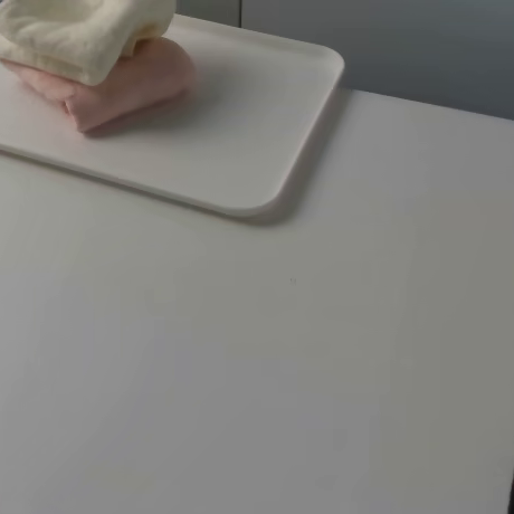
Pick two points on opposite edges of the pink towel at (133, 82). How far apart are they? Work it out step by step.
Actual size ≈ 14.0 cm
Edges: (42, 96), (195, 74)
Size in pixels = √((195 - 42)² + (96 - 74)²) = 155 px
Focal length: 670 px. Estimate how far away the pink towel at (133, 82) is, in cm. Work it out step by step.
Depth = focal length · actual size / size in pixels = 670 · 14.0 / 155 = 60.5 cm
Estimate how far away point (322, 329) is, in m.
0.454
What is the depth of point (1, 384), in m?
0.421
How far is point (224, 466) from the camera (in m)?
0.387
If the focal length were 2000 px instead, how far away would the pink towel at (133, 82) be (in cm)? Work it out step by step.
Depth = focal length · actual size / size in pixels = 2000 · 14.0 / 155 = 180.6 cm
